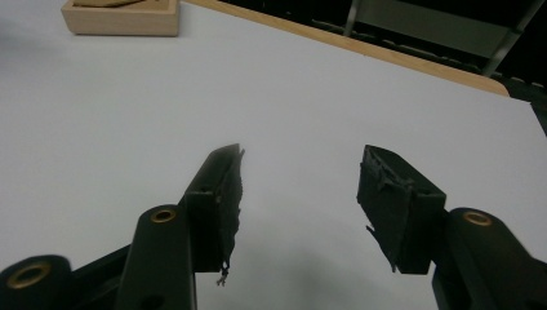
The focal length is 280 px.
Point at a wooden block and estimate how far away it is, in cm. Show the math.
Position in the image: (147, 17)
Opposite edges: (65, 18), (178, 18)
Apparent size = 178 − 65 = 113 px
Actual size ≈ 12.3 cm
Distance from the camera = focal length × actual size / apparent size = 280 × 12.3 / 113 = 30.5 cm
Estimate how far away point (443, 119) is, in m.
0.291
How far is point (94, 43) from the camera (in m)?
0.321
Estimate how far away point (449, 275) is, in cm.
6.4
